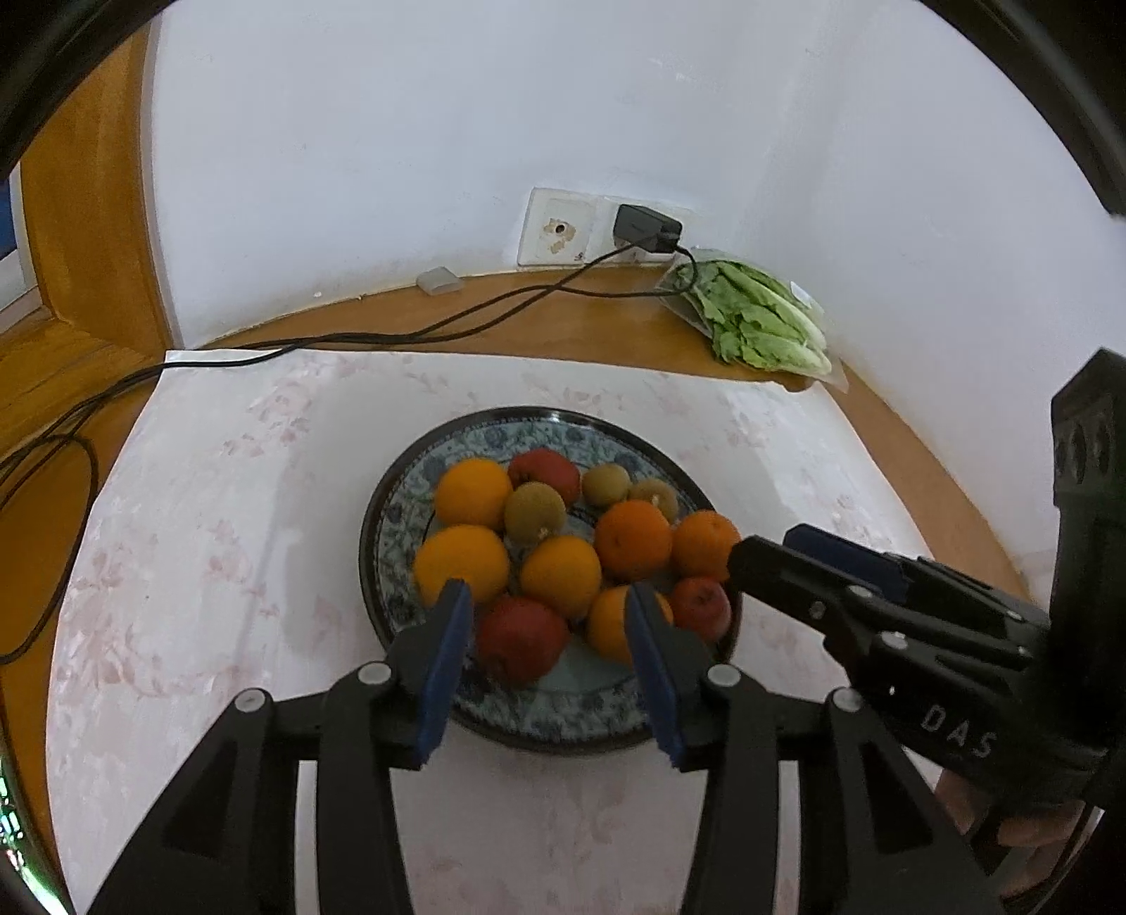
Q: Hey, how wide's the yellow-green fruit near (533, 509), in inches? A rough figure will do. Leave out the unit.
A: 1
